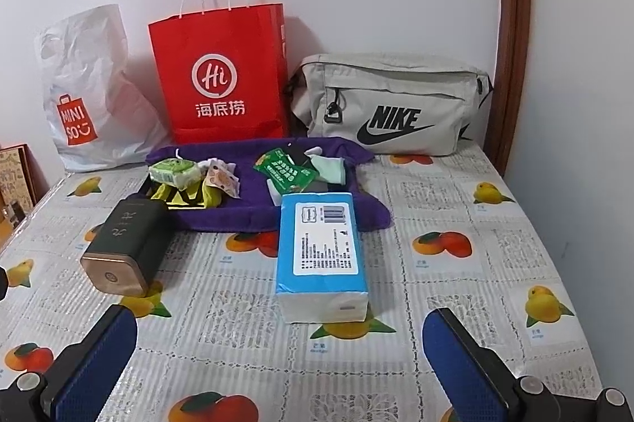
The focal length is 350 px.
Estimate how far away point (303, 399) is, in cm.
28.3
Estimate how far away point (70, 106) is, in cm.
54.5
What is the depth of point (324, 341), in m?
0.334
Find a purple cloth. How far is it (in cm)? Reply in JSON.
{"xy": [252, 212], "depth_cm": 45.9}
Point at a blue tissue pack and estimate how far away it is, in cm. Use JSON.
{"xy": [321, 283], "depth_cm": 32.5}
